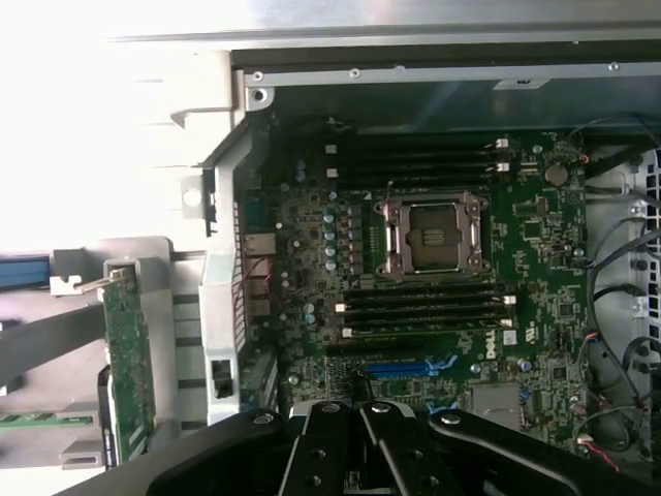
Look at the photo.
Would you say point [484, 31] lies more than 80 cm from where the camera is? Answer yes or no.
No
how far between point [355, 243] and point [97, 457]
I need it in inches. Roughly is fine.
The distance is about 11 in.
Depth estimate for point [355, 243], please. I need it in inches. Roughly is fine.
Close to 14 in.
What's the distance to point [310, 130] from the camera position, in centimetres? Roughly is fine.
Roughly 32 cm from the viewpoint.
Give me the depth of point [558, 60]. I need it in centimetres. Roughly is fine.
Looks like 21 cm.
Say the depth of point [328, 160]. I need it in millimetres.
I'd estimate 349 mm.
